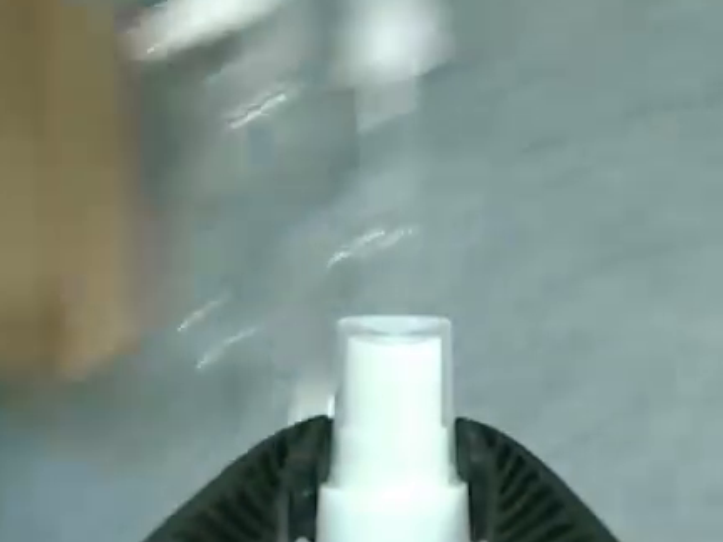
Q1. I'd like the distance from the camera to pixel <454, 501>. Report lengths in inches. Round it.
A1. I'd estimate 4 inches.

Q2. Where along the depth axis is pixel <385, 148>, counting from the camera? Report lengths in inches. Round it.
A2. Looks like 11 inches.

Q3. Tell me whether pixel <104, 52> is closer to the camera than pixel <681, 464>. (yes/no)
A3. yes

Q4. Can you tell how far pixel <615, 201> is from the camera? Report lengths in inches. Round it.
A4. That's 11 inches.

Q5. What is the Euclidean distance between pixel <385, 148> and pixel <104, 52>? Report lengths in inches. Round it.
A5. It comes to 4 inches.

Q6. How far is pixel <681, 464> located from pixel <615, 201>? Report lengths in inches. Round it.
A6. That's roughly 4 inches.

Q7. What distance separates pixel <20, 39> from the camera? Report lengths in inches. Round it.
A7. Estimated at 10 inches.

